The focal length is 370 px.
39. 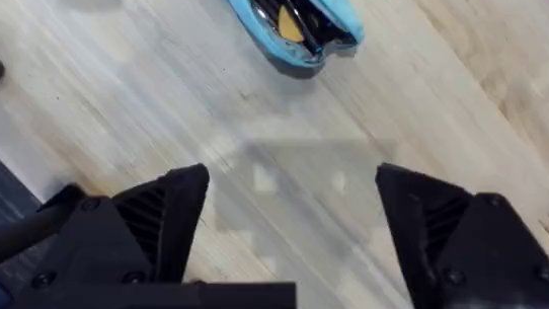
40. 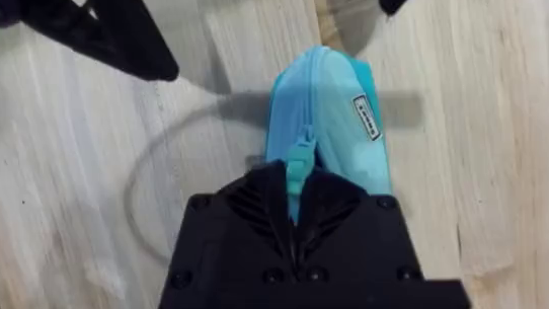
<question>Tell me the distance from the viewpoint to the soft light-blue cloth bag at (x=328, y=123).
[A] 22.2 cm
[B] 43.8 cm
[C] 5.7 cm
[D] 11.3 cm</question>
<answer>A</answer>
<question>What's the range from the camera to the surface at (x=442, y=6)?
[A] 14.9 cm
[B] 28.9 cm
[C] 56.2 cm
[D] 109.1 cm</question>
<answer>B</answer>
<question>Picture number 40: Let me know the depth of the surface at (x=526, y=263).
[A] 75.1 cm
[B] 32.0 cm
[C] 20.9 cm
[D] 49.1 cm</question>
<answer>B</answer>
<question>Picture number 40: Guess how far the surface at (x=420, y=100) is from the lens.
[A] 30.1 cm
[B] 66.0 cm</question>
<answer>A</answer>
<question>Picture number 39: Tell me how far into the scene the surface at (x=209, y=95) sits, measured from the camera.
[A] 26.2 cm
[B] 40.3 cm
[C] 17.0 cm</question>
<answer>B</answer>
